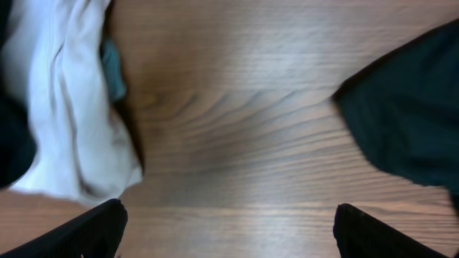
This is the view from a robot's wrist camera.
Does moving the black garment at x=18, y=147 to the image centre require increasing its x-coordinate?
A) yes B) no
A) yes
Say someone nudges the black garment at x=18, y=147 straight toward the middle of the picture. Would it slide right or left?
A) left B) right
B) right
